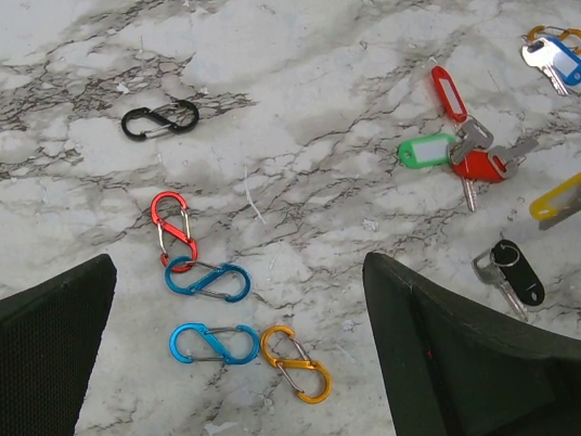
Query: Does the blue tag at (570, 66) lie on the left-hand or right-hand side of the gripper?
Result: right
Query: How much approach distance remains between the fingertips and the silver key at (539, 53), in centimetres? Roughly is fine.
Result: 24 cm
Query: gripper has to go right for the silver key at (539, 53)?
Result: yes
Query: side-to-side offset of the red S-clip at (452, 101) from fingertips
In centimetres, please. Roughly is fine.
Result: 16 cm to the right
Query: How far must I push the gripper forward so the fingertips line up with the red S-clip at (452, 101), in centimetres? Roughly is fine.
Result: 19 cm
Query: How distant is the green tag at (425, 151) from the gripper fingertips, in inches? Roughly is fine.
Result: 8 in
